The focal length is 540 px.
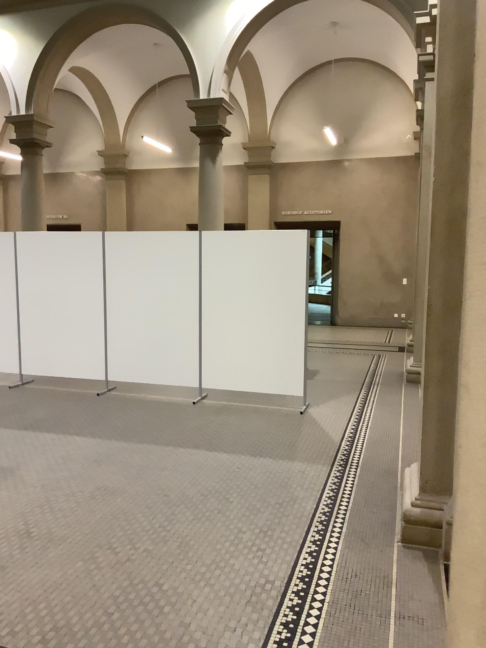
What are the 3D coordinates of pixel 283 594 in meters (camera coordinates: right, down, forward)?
(0.20, 1.32, 2.57)

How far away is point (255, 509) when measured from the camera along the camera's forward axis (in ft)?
11.3

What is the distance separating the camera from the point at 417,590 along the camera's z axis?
8.57ft

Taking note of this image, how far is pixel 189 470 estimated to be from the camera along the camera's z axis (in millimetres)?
4027

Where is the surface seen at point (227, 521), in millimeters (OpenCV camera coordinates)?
(-86, 1237, 3266)

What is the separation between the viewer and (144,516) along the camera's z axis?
10.9 feet

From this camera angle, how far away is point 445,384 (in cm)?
312

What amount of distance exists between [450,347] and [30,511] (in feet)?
8.98

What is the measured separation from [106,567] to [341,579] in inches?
47.0

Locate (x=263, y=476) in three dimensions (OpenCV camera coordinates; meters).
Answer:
(0.16, 1.16, 3.95)

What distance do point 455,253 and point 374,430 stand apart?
2.26 meters

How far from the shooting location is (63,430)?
4.77 metres

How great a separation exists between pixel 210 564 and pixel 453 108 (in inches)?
109

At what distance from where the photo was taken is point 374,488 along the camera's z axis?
377 centimetres

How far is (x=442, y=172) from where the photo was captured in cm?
308

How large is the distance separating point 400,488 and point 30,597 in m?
2.24

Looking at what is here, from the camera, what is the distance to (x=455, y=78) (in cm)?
299
